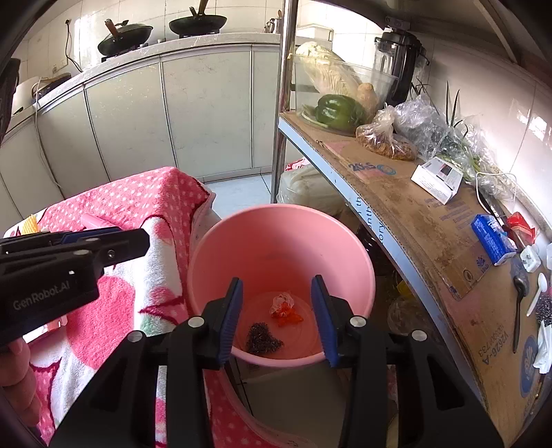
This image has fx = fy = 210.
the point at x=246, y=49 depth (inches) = 26.0
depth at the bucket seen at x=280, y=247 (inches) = 14.3
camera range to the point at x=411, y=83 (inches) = 12.8
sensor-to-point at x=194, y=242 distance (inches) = 12.7
